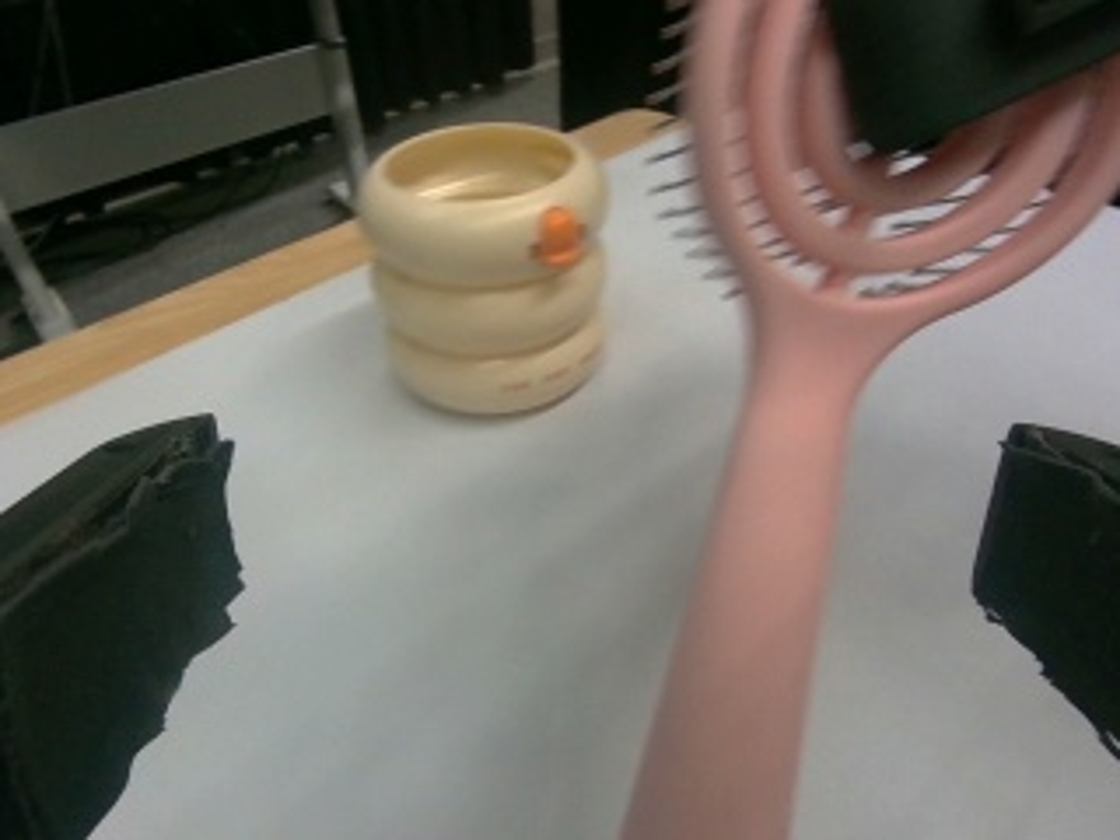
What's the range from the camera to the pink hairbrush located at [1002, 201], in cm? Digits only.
12.3
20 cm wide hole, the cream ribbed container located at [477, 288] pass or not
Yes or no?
Yes
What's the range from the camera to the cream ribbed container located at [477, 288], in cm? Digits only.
29.4
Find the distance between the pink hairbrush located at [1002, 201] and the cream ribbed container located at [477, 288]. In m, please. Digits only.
0.198
